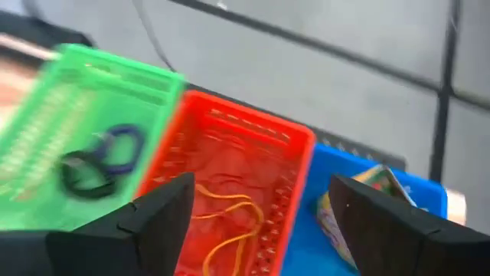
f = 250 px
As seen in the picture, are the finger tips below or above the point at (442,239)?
Above.
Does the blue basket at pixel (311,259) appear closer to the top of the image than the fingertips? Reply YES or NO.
NO.
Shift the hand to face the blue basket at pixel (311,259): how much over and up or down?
5.2 centimetres right, 12.4 centimetres down.
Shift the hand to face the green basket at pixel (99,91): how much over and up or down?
15.7 centimetres left, 1.3 centimetres up.
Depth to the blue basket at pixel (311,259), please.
22.2 centimetres.
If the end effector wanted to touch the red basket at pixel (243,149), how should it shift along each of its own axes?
1.0 centimetres left, 3.8 centimetres down, 12.7 centimetres forward.
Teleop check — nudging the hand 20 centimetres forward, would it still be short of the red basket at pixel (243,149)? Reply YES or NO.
NO.
